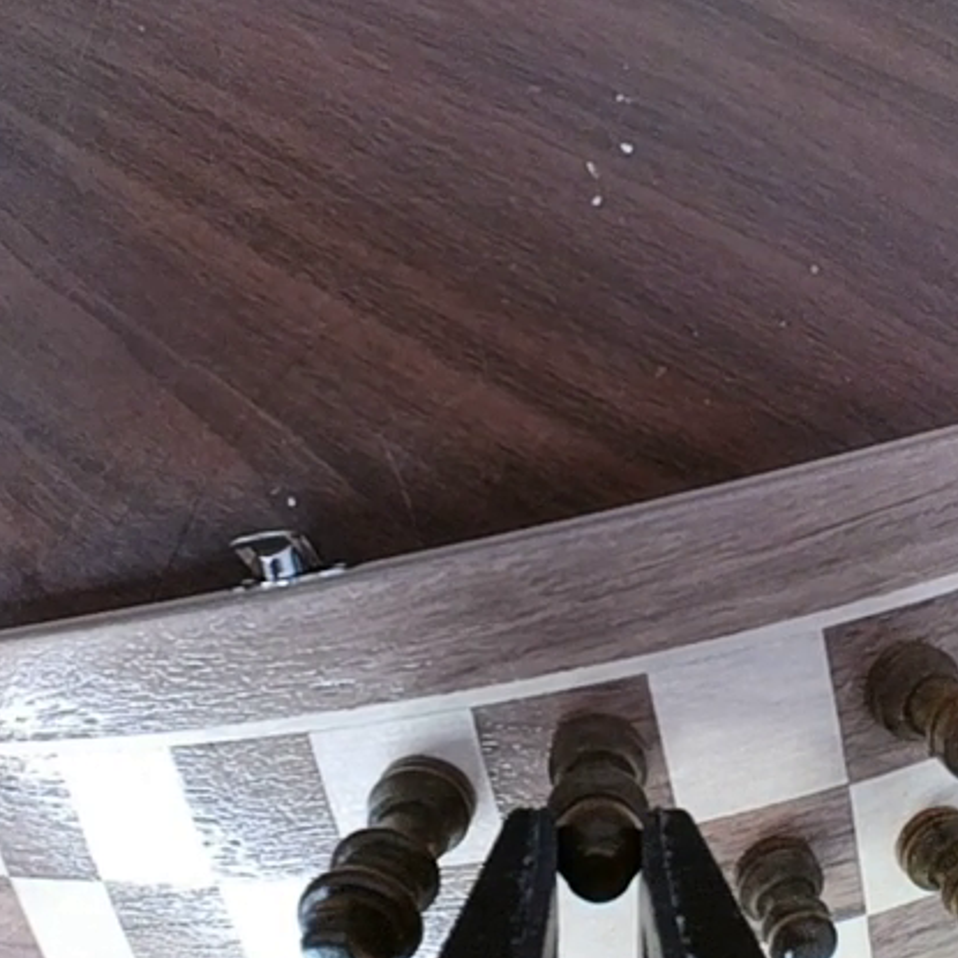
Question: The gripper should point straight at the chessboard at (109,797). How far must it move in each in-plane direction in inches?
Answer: 3.9 left, 1.3 down

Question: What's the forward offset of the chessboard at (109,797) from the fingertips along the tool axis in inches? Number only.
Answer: 0.9

